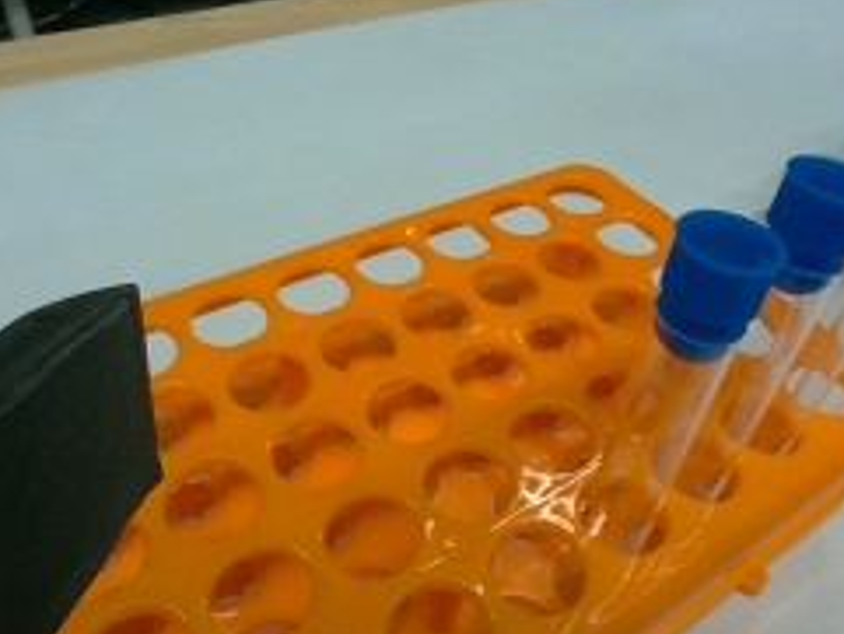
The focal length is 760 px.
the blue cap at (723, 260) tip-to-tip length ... 2 centimetres
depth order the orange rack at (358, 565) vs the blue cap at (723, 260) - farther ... the orange rack
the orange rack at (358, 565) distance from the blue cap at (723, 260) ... 9 centimetres
